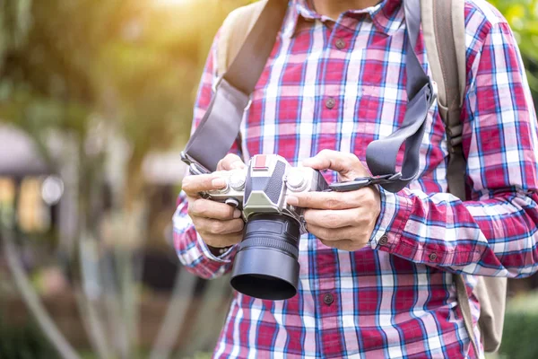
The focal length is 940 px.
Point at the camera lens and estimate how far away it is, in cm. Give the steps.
Pixel: (268, 258)
Endpoints: (260, 298), (276, 214)
Size in pixels = √((276 - 260)² + (298 - 214)²) = 86 px
Actual size ≈ 9.1 cm
Distance from the camera = focal length × actual size / size in pixels = 940 × 9.1 / 86 = 99.5 cm
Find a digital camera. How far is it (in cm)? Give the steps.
Pixel: (267, 223)
Endpoints: (265, 298), (269, 154)
Size in pixels = √((269 - 265)² + (298 - 154)²) = 144 px
Actual size ≈ 15.4 cm
Distance from the camera = focal length × actual size / size in pixels = 940 × 15.4 / 144 = 100.5 cm
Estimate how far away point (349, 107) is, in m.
1.135
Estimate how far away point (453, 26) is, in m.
1.117
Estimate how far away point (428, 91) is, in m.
1.073
